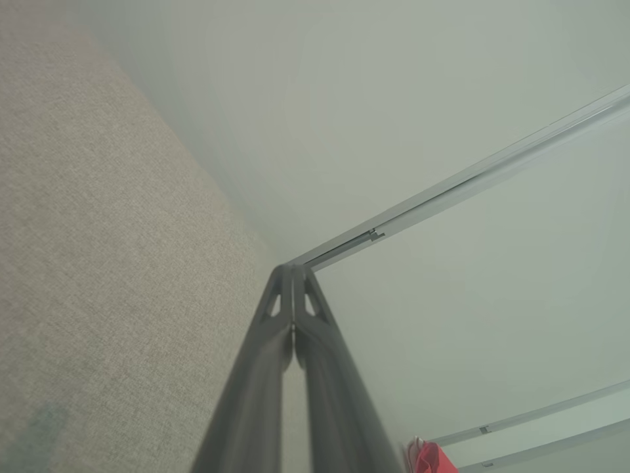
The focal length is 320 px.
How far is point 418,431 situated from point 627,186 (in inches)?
39.65

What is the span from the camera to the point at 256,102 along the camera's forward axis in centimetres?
61.5

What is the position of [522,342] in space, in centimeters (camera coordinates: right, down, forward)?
(62.6, 32.1, 97.9)

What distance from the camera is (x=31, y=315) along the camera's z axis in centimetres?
13.9

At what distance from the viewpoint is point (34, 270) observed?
0.490 feet

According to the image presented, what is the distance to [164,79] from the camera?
1.905 feet

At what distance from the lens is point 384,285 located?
2.842 ft

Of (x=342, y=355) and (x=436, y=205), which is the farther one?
(x=436, y=205)

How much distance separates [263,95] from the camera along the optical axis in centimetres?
61.0

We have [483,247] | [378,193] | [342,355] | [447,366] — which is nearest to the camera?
[342,355]

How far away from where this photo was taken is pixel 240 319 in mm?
285

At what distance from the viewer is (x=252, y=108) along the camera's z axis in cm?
62.0

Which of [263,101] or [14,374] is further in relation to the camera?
[263,101]

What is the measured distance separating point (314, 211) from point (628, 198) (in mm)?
732

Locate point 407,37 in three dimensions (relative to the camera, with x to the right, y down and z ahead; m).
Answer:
(0.162, -0.349, 0.581)

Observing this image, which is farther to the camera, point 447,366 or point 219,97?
point 447,366

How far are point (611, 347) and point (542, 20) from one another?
992 millimetres

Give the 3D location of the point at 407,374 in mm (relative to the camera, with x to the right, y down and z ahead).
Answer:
(297, 447, 1037)

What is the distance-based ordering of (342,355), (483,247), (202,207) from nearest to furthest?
(342,355), (202,207), (483,247)

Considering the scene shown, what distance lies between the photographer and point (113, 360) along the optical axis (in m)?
0.162

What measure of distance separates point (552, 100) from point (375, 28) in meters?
0.382

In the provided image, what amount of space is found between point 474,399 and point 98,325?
49.84 inches

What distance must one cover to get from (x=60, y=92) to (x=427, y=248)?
0.763 meters
